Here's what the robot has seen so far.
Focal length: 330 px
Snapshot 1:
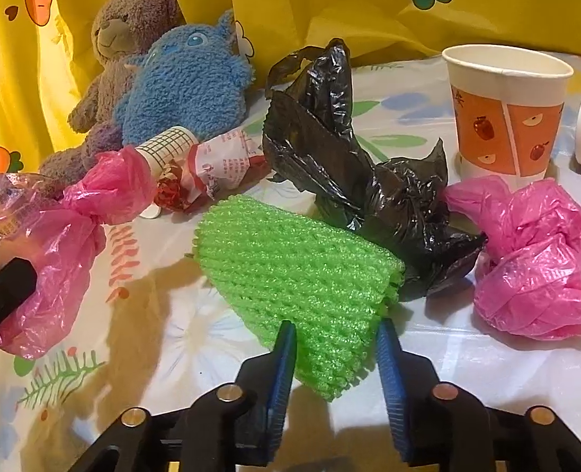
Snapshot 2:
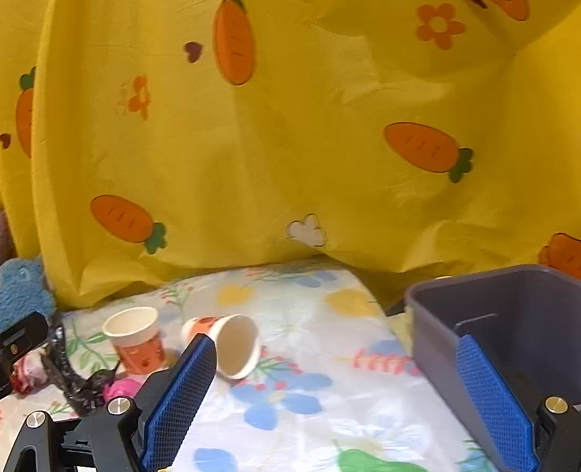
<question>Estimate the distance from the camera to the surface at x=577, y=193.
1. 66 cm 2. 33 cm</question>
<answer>2</answer>
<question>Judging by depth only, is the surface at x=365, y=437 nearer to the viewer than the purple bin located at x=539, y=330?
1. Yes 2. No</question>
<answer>1</answer>
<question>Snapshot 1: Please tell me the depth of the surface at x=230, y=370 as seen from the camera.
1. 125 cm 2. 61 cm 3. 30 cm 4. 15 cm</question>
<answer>4</answer>
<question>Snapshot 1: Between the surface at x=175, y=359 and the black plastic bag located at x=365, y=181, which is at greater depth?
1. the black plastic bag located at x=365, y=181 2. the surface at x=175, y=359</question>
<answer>2</answer>
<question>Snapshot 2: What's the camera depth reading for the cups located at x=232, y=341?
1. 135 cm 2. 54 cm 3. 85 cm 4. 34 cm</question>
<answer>4</answer>
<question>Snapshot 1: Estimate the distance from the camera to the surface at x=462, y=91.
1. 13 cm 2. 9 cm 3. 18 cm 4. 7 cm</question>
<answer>1</answer>
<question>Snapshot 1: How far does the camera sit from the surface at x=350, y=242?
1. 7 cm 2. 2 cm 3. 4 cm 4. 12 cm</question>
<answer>4</answer>
